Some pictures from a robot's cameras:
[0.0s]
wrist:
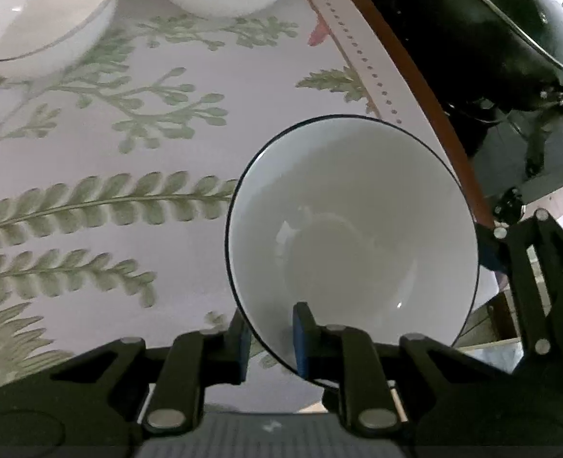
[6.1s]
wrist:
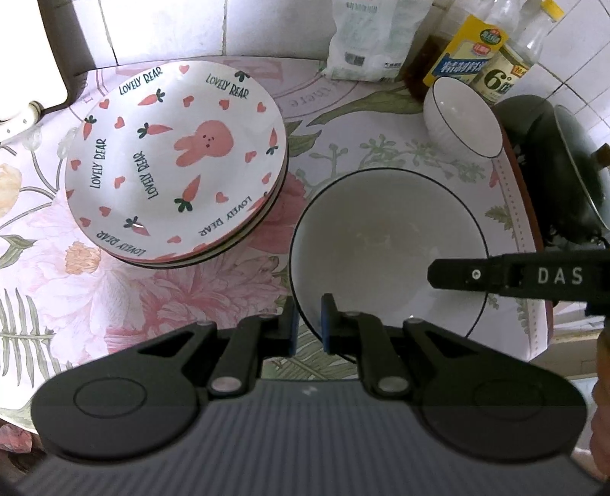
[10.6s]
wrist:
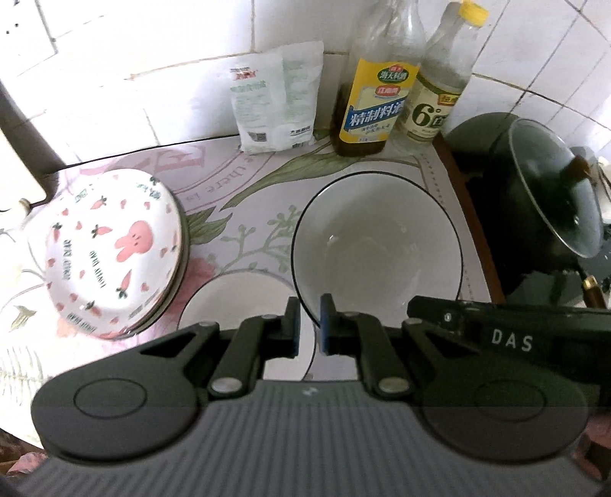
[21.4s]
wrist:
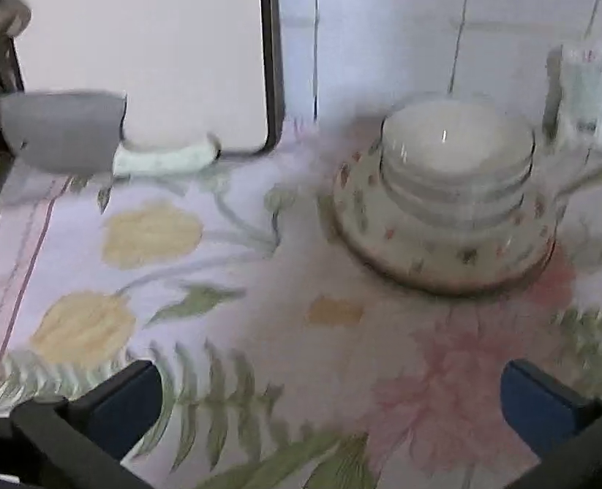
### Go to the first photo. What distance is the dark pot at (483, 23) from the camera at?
It's 24.8 centimetres away.

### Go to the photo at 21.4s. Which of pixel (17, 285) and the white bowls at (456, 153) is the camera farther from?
The more distant is pixel (17, 285).

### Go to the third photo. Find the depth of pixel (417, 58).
Roughly 24.7 centimetres.

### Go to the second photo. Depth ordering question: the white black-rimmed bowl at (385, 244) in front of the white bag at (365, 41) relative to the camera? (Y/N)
Y

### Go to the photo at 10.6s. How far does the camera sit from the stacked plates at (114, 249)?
Estimated at 28.7 centimetres.

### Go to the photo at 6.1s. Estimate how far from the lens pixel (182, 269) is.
Pixel (182, 269) sits about 22.7 centimetres away.

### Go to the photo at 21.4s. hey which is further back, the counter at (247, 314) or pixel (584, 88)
Pixel (584, 88) sits farther back.

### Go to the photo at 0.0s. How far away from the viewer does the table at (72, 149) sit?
I'd say 20.8 centimetres.

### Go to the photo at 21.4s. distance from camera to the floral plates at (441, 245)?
The depth is 45.7 centimetres.

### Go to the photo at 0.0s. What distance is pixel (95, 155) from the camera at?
21.2 centimetres.

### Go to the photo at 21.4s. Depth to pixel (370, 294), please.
The camera is 45.7 centimetres from pixel (370, 294).

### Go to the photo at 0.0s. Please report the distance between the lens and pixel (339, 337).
9.7 centimetres or so.

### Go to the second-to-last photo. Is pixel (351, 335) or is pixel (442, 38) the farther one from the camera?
Pixel (442, 38), by depth.

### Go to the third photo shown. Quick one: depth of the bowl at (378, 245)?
Somewhere near 20.0 centimetres.

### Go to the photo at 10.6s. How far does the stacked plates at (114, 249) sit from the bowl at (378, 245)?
It's about 29.7 centimetres.

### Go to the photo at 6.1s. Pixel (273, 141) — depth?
That's 23.0 centimetres.

